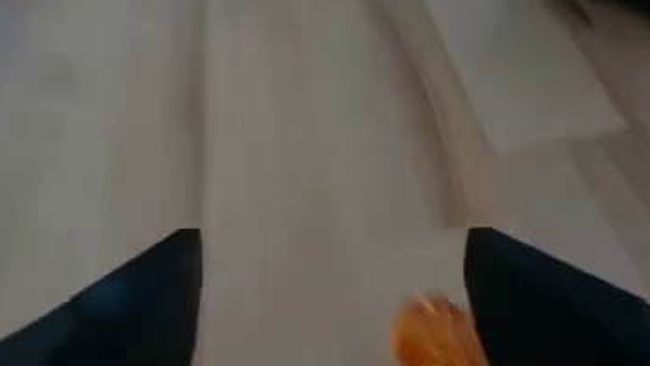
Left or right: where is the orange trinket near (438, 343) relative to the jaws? right
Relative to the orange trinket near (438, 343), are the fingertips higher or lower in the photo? higher
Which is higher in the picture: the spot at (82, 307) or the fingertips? the fingertips
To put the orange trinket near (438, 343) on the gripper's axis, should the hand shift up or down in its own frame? down
